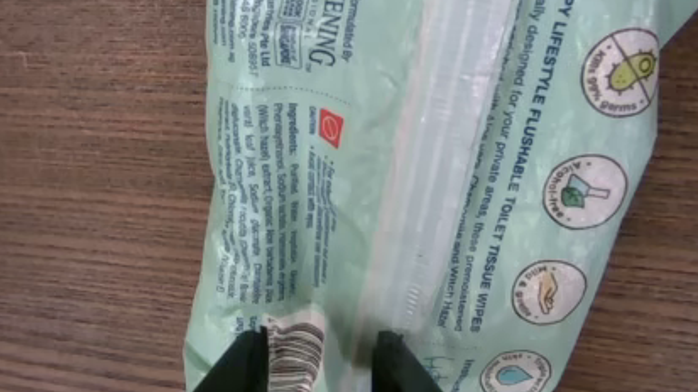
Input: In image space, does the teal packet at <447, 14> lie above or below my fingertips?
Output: above
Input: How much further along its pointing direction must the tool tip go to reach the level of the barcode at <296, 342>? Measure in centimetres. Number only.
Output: 0.9
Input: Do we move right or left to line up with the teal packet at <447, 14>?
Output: right
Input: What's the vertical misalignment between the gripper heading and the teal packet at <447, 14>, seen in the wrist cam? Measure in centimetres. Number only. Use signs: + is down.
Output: -5.7
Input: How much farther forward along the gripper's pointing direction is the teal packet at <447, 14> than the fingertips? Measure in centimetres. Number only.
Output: 1.0
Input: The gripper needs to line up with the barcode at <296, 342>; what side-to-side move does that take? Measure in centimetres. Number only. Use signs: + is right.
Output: -0.4
